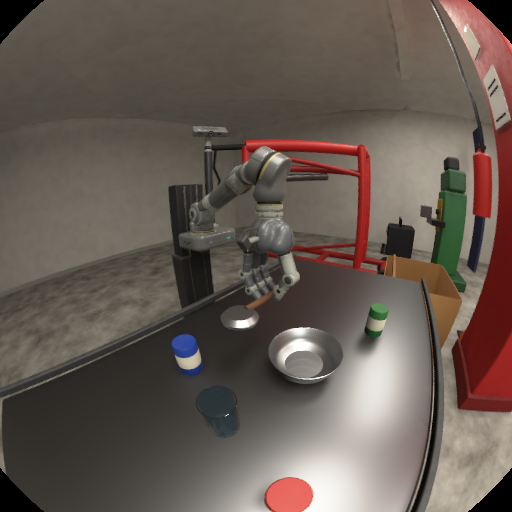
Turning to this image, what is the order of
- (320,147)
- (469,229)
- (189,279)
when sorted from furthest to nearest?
(469,229) → (320,147) → (189,279)

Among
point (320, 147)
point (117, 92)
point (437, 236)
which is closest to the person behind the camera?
point (320, 147)

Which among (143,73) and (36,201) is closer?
(143,73)

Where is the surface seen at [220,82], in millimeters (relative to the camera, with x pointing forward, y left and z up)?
(3232, 790, 3863)

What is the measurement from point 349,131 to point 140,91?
5.657 m

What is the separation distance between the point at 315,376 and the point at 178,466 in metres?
0.351

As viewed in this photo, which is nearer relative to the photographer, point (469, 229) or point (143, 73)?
point (143, 73)

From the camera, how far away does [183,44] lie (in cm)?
175.3

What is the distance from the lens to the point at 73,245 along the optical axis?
3675mm

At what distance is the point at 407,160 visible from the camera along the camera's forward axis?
391.4 cm

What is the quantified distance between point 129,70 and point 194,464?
4.764m

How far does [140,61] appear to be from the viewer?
1.871 m

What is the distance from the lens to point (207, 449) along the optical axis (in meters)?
0.232

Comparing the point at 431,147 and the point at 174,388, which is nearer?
the point at 174,388

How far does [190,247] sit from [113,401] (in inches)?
32.21

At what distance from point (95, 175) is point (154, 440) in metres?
5.961

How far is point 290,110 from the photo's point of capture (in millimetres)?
4941

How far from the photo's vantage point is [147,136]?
4.687 m

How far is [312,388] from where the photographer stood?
36.9 centimetres

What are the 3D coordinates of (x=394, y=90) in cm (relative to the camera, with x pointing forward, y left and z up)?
(266.9, -318.6, 380.7)

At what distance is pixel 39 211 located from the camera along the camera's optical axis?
8.955ft

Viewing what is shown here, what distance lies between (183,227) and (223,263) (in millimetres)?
2733

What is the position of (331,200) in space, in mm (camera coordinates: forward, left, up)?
(5709, -2324, 1708)
